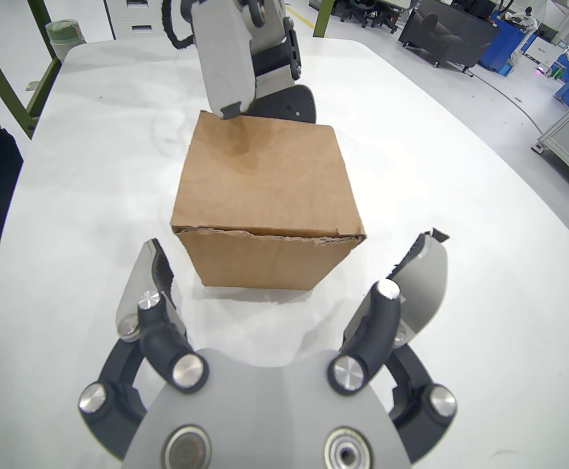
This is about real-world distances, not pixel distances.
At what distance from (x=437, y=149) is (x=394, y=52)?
12.269 feet

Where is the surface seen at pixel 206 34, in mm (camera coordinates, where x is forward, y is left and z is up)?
(88, 29, 82)

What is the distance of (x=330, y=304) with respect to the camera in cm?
15.9

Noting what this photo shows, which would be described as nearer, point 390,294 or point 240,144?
point 390,294

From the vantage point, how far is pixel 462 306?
6.66 inches

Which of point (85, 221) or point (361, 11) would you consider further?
point (361, 11)

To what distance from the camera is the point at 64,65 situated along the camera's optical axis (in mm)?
292

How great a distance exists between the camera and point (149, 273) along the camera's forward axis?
0.091 metres

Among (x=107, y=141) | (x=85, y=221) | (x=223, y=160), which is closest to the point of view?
(x=223, y=160)

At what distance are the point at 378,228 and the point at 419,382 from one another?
15.3 centimetres

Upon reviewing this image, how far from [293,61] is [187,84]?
0.755 ft

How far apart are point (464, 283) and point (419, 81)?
319.6cm

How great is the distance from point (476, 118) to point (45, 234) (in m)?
3.220

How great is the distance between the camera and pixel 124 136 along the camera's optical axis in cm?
22.5

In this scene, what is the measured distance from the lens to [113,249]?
16.2cm

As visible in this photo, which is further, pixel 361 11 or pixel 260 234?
pixel 361 11

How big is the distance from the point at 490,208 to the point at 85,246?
0.412m

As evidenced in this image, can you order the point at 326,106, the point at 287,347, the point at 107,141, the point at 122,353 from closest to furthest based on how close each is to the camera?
the point at 122,353, the point at 287,347, the point at 107,141, the point at 326,106

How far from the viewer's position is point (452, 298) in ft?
0.563

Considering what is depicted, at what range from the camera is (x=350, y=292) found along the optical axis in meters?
0.166

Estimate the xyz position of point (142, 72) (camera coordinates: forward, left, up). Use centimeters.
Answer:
(29.7, 19.0, 22.4)

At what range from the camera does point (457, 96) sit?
7.581 feet

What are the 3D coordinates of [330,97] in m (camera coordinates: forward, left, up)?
(0.316, -0.085, 0.194)
